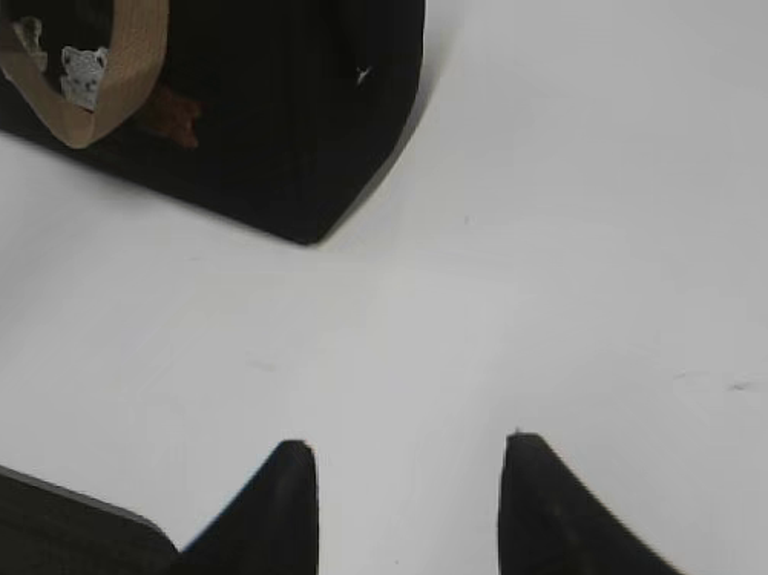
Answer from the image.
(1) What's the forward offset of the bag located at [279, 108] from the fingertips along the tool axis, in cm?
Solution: ~27.0 cm
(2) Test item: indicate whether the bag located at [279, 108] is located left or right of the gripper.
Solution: left
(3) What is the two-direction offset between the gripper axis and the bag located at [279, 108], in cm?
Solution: 5.7 cm to the left; 2.6 cm up
